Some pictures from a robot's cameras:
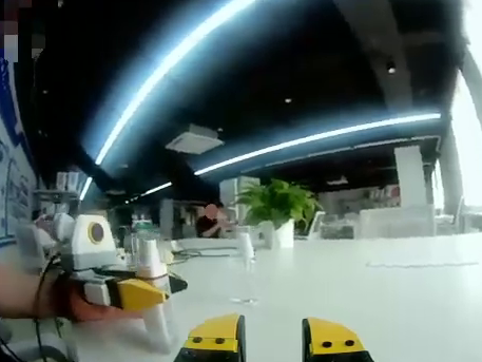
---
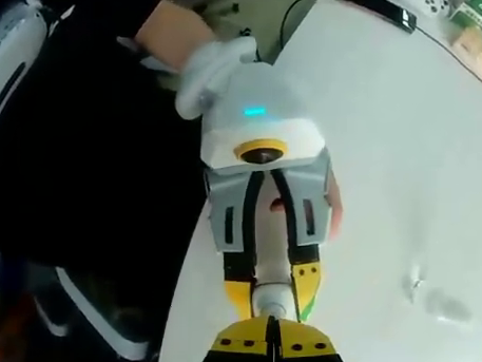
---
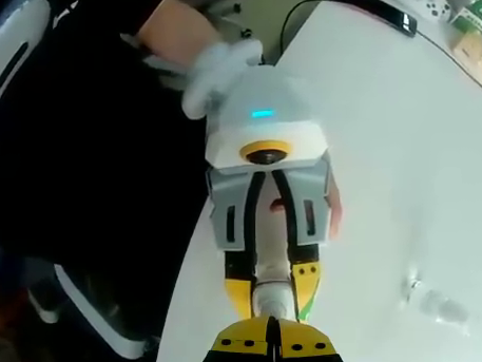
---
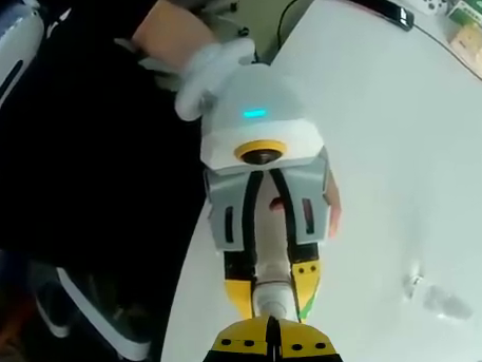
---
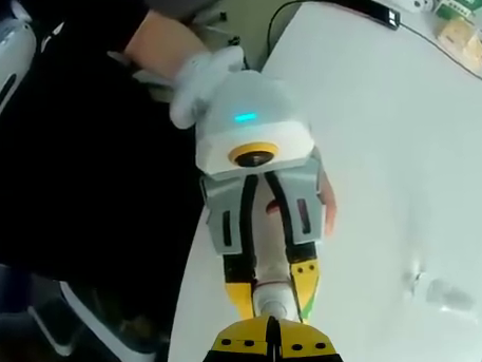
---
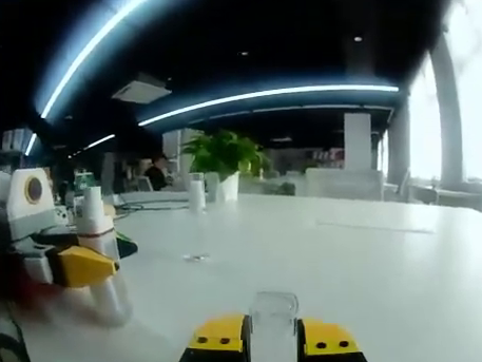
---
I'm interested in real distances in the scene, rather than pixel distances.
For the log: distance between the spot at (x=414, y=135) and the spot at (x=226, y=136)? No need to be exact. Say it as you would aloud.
Three thousand six hundred eighty-five millimetres.
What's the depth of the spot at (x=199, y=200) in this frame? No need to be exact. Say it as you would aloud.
Three hundred fourteen millimetres.
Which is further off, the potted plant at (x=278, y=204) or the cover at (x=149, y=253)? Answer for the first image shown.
The potted plant.
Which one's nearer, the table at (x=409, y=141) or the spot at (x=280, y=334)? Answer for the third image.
The spot at (x=280, y=334).
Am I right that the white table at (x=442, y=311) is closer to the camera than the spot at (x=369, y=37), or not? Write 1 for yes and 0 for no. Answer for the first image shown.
1
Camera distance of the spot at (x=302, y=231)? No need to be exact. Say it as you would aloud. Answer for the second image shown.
One hundred fifty millimetres.
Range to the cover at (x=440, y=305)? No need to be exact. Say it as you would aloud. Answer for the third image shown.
One hundred thirty-one millimetres.
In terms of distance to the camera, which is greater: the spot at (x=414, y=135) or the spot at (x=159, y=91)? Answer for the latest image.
The spot at (x=159, y=91).
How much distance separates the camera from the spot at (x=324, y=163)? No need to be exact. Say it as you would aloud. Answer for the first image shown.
Five thousand one hundred twenty-one millimetres.
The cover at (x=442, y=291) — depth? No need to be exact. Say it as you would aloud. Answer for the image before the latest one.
One hundred thirty-six millimetres.
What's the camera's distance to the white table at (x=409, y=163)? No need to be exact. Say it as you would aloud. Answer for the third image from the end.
Two hundred eighteen millimetres.
